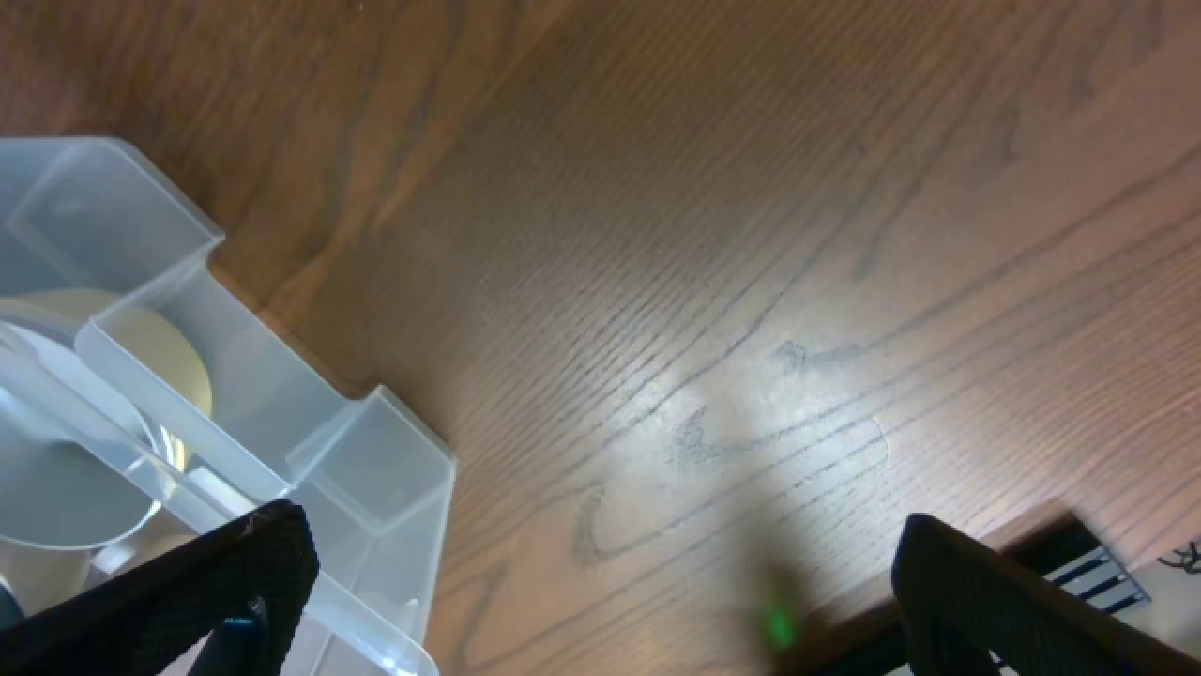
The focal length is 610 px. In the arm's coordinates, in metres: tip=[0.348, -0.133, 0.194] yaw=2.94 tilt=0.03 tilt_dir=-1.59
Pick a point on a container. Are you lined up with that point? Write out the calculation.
Container: at (109, 290)
Spot straight below the gripper: (600, 238)
Error right in the image ≈ -0.245 m
Error up in the image ≈ -0.027 m
Image right, in the arm's axes = (cos(yaw), sin(yaw)) = (cos(2.94), sin(2.94)) = (-0.980, 0.200)
Image up, in the arm's axes = (-sin(yaw), cos(yaw)) = (-0.200, -0.980)
Move = error right · image right + error up · image up = -0.245 · (-0.980, 0.200) + (-0.027) · (-0.200, -0.980) = (0.245, -0.023) m
Target = tip + move = (0.348, -0.133) + (0.245, -0.023) = (0.593, -0.156) m
Distance to move = √(0.245² + (-0.023)²) = 0.246 m
Lined up (within 0.02 m)? 0.246 ≥ 0.02, so no
